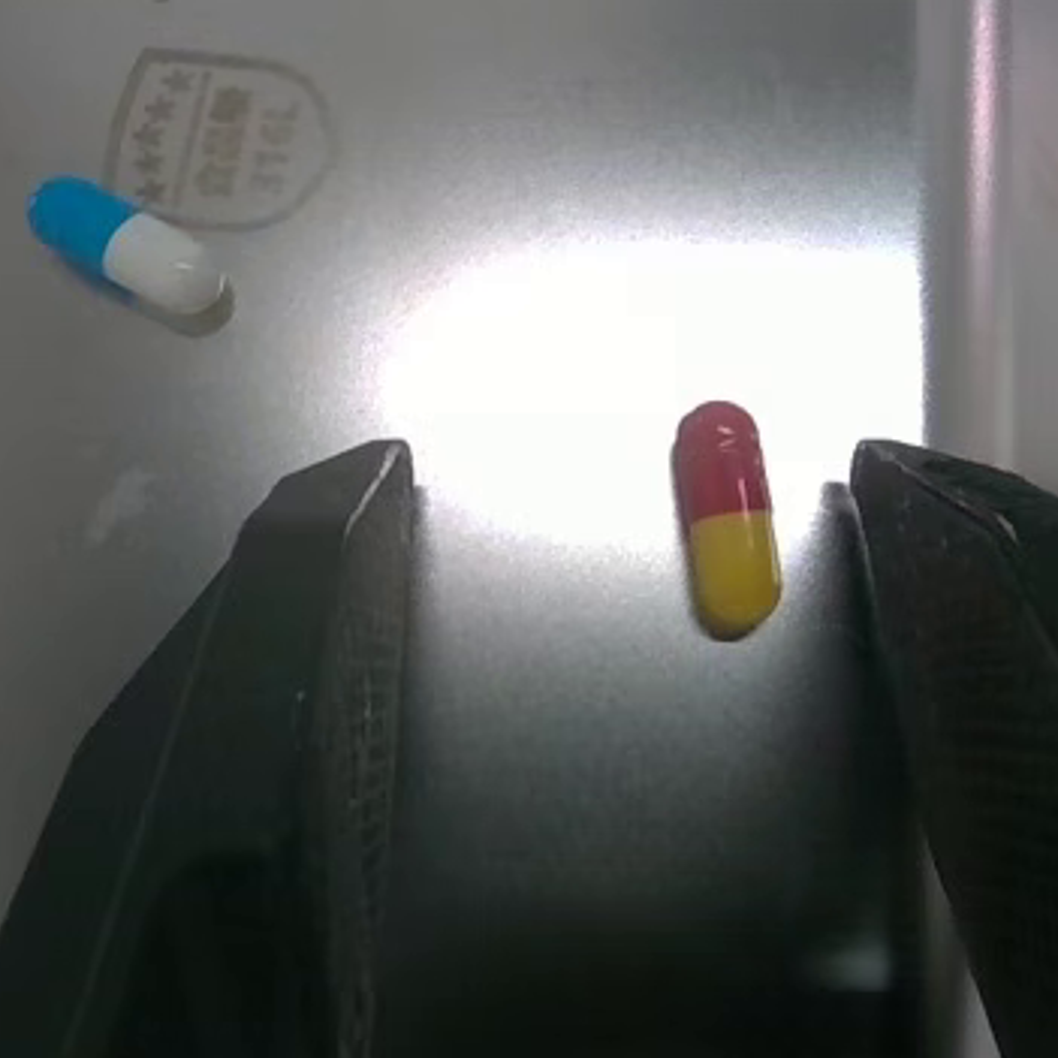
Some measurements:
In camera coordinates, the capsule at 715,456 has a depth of 0.11 meters.
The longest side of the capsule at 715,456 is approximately 0.02 meters.
